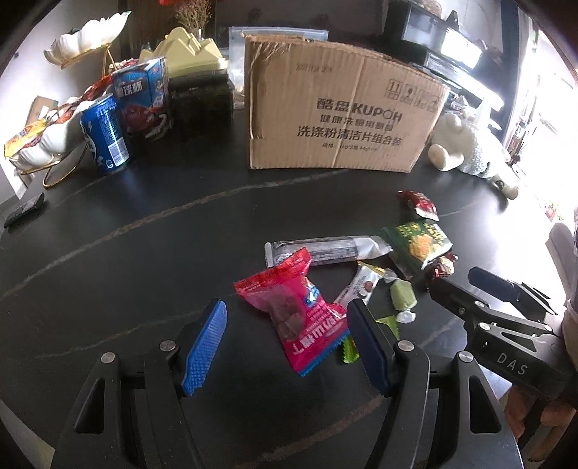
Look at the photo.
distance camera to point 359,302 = 4.2 in.
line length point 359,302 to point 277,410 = 3.6 in.
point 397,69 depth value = 5.8 in.
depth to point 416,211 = 7.9 in.
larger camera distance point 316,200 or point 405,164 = Point 405,164.
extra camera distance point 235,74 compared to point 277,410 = 9.1 in.
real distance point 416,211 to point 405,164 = 4.3 in.
